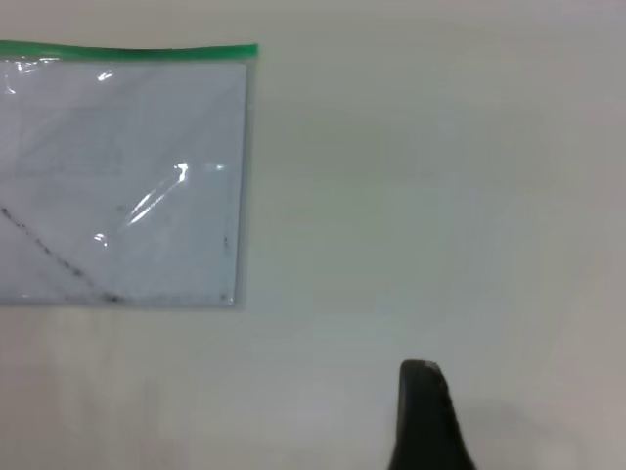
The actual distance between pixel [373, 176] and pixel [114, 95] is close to 25 cm.
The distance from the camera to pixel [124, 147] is 53 cm.
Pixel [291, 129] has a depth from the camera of 52 cm.
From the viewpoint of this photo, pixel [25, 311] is 49 cm away.
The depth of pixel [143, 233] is 50 cm.
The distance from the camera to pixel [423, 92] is 52 cm.
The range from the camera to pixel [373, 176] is 50 cm.
